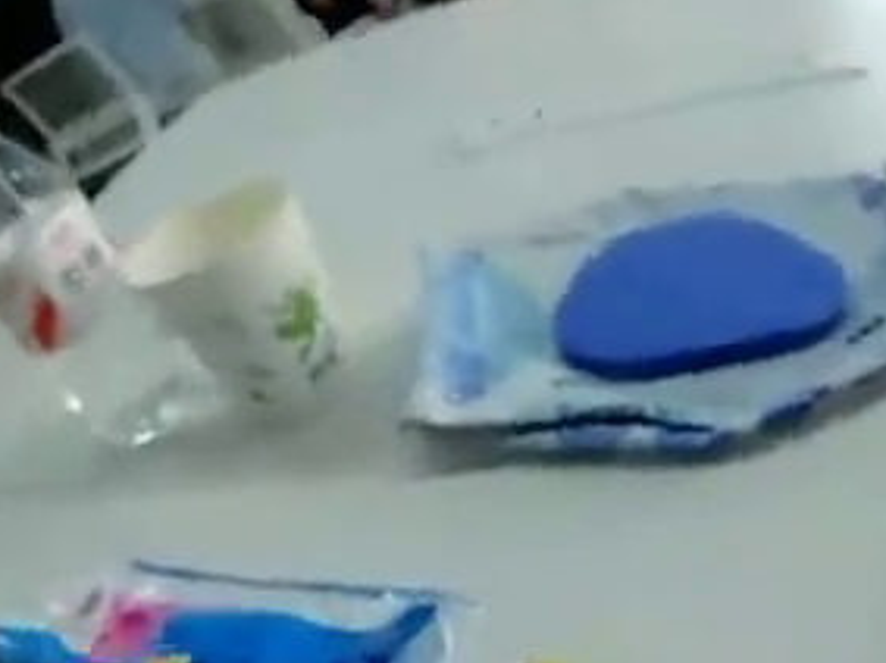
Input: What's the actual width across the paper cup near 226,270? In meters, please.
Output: about 0.058 m
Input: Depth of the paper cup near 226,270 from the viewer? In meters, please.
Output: about 0.218 m
